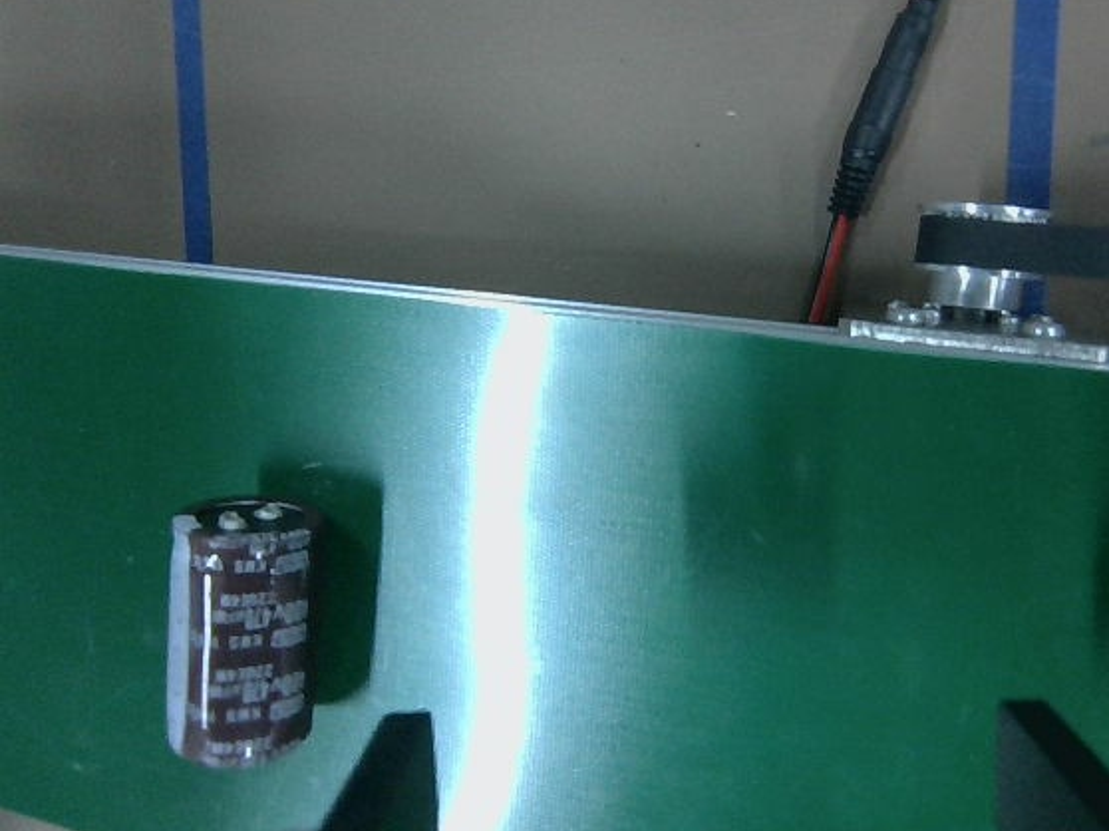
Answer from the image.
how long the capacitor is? approx. 0.058 meters
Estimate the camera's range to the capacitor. approx. 0.196 meters
